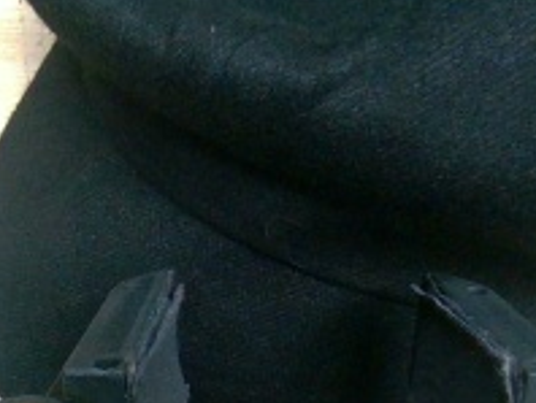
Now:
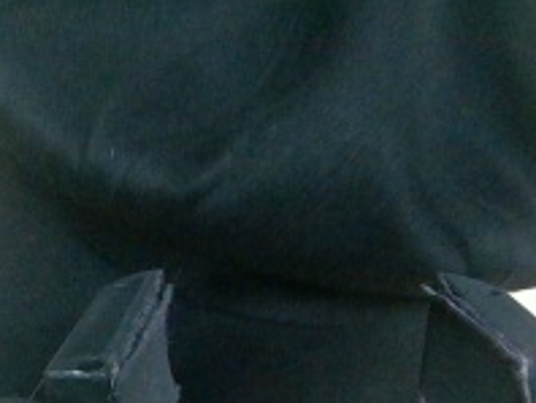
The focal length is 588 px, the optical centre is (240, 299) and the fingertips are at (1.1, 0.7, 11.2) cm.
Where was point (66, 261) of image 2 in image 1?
[125, 204]
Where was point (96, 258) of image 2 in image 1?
[162, 199]
